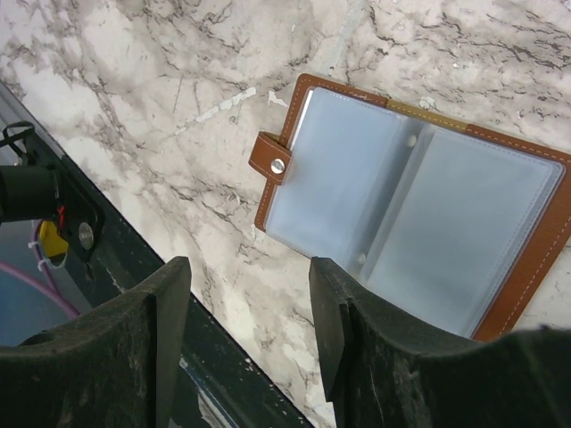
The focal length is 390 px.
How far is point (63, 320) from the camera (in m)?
0.492
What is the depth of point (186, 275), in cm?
13.8
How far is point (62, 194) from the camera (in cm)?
43.9
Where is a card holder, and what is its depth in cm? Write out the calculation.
Position in the image: (440, 205)
Edges: (251, 156), (555, 258)
Size in pixels = √((555 − 251)² + (258 − 156)²) = 321 px
Physical size ≈ 16.7 cm
Depth = focal length × physical size / size in pixels = 390 × 16.7 / 321 = 20.3 cm
